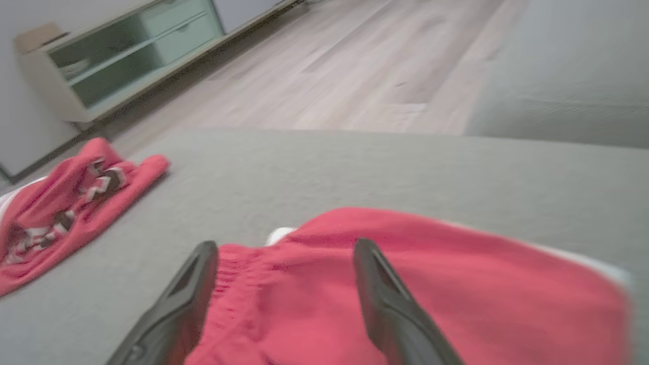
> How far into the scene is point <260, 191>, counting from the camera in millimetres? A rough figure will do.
approximately 281 millimetres
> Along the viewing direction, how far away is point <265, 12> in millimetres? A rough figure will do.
approximately 2453 millimetres
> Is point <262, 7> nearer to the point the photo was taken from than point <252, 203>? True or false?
false
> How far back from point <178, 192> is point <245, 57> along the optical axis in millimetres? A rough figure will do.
approximately 1946 millimetres
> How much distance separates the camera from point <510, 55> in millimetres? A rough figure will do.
approximately 478 millimetres
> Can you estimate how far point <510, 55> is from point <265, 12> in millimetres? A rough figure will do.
approximately 2314 millimetres
